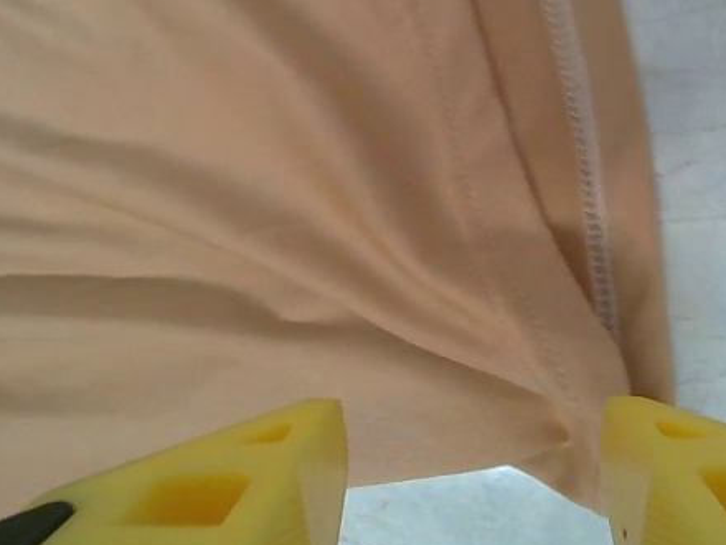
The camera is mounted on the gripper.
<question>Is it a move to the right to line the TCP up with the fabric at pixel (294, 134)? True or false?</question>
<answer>false</answer>
